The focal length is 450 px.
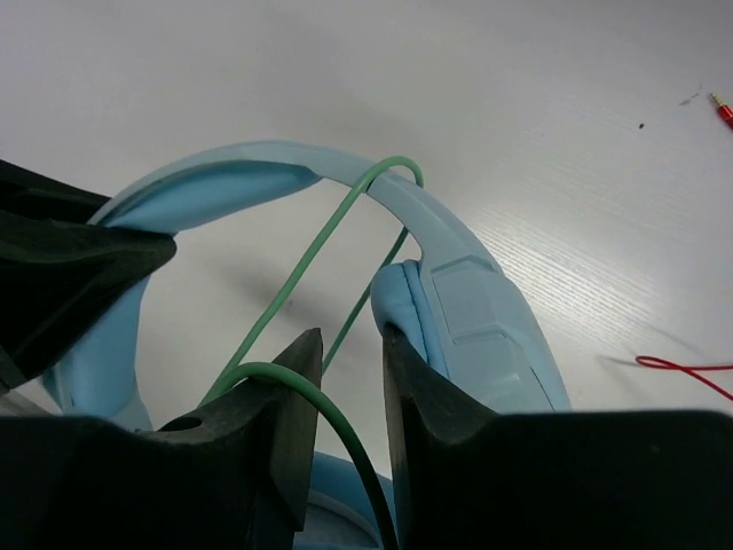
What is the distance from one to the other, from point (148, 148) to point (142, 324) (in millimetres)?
158

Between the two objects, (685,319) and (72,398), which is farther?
(685,319)

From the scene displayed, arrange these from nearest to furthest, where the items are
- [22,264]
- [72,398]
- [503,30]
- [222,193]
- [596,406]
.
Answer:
[22,264]
[222,193]
[72,398]
[596,406]
[503,30]

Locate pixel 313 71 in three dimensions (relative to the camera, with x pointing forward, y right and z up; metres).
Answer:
(0.405, -0.050, 0.186)

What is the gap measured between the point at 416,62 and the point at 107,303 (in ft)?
1.09

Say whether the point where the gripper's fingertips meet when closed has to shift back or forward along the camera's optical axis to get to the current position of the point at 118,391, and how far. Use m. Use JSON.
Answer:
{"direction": "forward", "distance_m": 0.053}

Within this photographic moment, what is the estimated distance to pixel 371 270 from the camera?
14.99 inches

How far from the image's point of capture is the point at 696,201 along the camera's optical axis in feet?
1.22

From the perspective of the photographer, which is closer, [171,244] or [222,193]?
[222,193]

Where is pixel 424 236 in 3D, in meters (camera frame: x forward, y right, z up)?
(0.154, 0.019, 0.014)

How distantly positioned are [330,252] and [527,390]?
266 millimetres

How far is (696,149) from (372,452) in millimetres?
369

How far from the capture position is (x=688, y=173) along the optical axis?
375mm

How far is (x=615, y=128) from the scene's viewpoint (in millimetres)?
383

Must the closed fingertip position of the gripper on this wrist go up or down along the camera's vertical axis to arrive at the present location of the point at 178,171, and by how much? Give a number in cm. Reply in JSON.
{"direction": "up", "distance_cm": 5.8}

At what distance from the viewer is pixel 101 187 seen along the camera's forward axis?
0.40 metres

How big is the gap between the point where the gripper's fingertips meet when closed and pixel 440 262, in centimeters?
3.8

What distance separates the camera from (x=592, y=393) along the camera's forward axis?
14.14 inches

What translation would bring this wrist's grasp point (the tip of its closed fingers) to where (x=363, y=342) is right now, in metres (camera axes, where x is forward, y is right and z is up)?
(0.225, 0.001, -0.033)

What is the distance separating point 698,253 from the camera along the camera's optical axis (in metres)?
0.37

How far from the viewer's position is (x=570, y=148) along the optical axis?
384 millimetres

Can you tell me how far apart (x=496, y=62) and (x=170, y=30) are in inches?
11.87

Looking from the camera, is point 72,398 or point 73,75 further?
point 73,75

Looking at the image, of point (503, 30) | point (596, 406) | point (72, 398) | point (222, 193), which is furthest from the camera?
point (503, 30)

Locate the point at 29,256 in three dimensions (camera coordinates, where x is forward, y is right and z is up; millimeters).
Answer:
(134, -102, 7)

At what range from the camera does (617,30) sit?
0.39 m

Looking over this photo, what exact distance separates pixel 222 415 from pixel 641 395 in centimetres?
37.5
